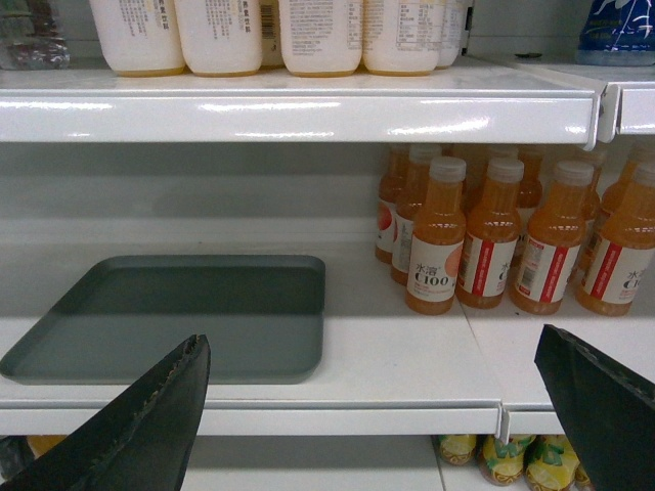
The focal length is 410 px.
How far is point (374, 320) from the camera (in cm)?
52.2
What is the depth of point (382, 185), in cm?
59.7
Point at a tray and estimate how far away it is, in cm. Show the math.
Location: (83, 331)
Endpoints: (39, 320), (321, 318)
Apparent size = √((321 − 39)² + (320 − 318)²) = 282 px
Physical size ≈ 35.7 cm
Depth = focal length × physical size / apparent size = 410 × 35.7 / 282 = 51.9 cm
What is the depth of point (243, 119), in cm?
26.8
